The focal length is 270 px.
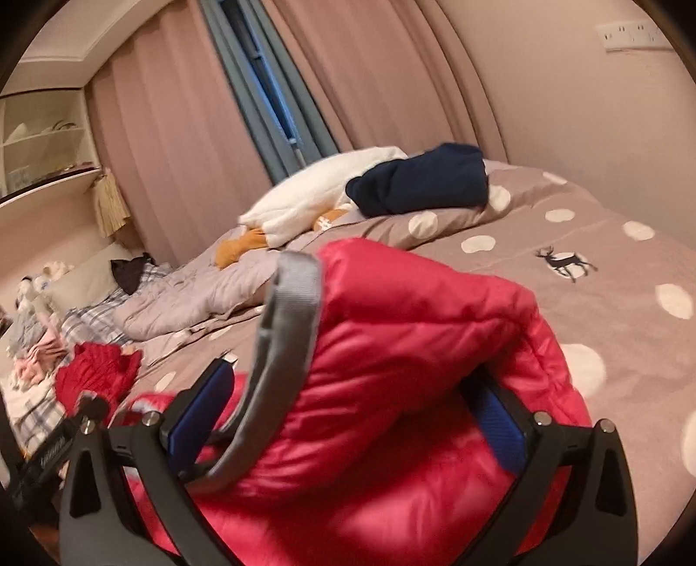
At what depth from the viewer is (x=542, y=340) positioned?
9.1 centimetres

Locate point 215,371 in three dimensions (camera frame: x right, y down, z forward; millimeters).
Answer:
(-55, 36, 97)

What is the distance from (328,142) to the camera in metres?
1.156

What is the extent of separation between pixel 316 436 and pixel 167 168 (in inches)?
66.40

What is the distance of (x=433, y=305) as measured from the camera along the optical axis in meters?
0.080

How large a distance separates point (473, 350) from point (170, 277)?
4.193 feet

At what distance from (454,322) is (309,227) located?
2.281 feet

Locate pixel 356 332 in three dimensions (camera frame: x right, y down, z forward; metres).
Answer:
(0.002, 0.014, 0.075)

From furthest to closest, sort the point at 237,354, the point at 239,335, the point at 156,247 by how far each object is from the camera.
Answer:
the point at 156,247 → the point at 239,335 → the point at 237,354

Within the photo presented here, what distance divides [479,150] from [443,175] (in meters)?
0.154

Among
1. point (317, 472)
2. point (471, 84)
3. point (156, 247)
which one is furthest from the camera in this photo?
point (156, 247)

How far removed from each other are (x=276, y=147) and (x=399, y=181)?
90.4cm

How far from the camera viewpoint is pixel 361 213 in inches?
24.32

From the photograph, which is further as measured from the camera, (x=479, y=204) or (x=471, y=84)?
(x=471, y=84)

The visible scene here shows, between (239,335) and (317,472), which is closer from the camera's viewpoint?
(317,472)

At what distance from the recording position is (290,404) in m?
0.074

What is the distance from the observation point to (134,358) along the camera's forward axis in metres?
0.600

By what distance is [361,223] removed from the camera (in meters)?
0.555

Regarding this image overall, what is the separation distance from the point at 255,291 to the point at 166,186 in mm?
1247

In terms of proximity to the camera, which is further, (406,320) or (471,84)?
(471,84)

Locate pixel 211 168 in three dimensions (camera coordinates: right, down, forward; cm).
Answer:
(-74.5, -62.5, 122.3)

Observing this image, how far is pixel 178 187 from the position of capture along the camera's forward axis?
1.252 metres

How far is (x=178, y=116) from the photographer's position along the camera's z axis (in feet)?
3.493
